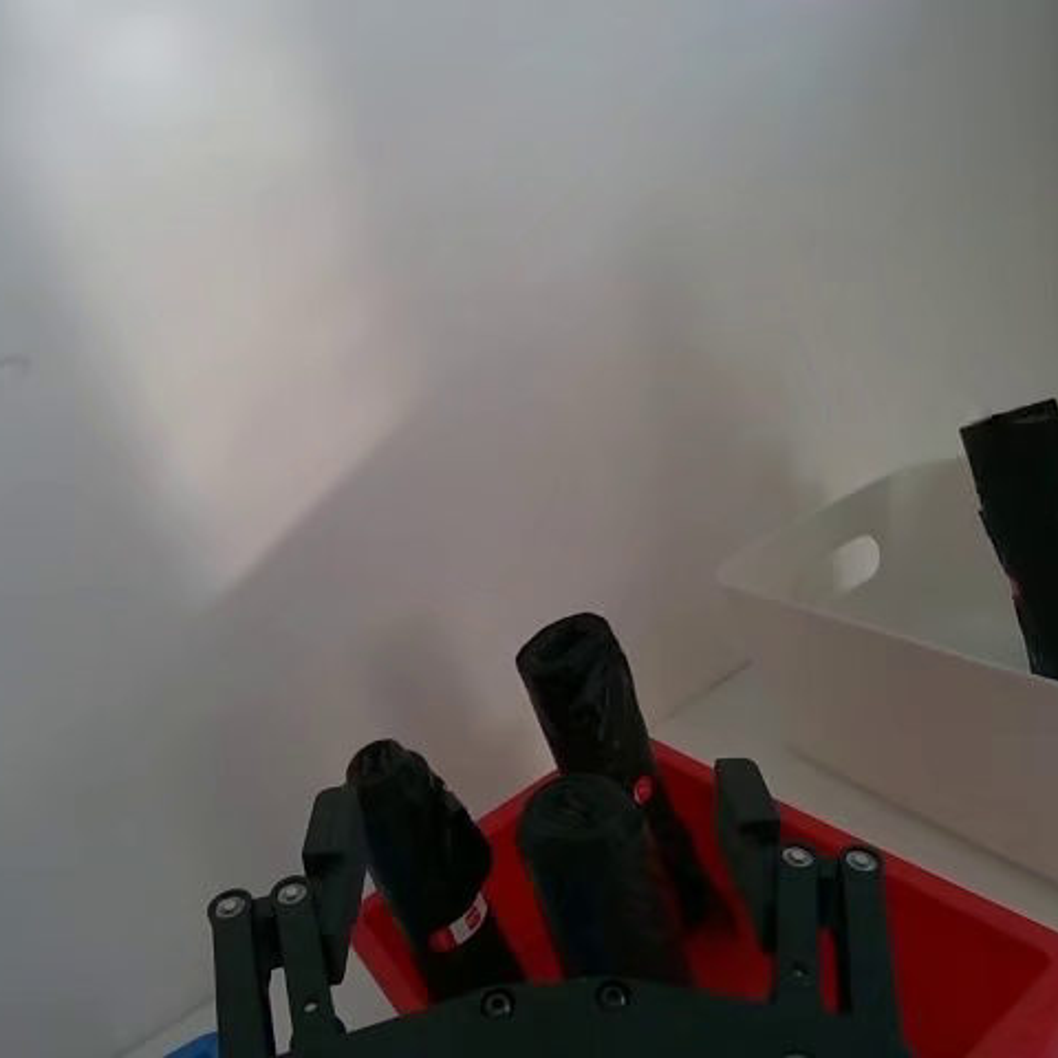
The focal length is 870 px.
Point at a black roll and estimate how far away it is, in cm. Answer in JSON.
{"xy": [583, 836], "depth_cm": 24.4}
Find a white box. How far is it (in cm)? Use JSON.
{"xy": [902, 684], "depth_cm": 40.4}
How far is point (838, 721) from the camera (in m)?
0.461
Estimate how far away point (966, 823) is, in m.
0.419
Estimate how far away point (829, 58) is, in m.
0.607
